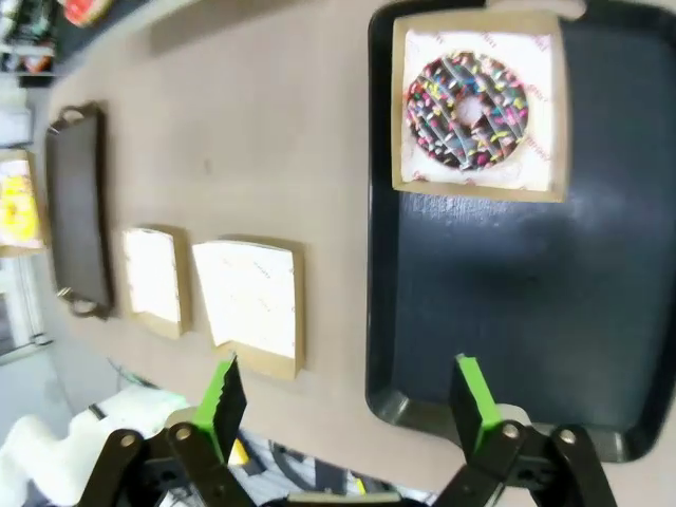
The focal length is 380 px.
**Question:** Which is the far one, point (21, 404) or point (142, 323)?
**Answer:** point (21, 404)

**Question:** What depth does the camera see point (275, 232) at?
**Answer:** 405 mm

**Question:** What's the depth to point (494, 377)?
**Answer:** 317 mm

